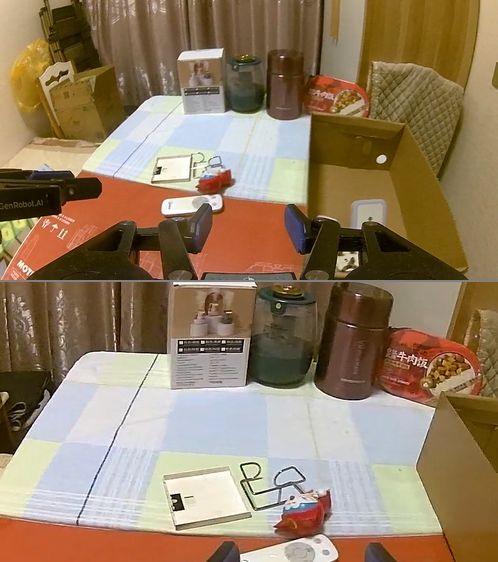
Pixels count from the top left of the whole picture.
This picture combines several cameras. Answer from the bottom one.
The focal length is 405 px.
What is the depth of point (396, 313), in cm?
107.7
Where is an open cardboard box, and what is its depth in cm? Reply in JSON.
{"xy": [477, 498], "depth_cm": 40.1}
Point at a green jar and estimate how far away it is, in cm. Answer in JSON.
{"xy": [283, 336], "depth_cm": 65.6}
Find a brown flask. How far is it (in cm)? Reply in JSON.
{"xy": [356, 339], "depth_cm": 65.8}
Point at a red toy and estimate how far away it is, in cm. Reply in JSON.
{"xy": [305, 515], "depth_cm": 41.9}
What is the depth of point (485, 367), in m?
0.790
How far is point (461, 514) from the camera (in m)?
0.435
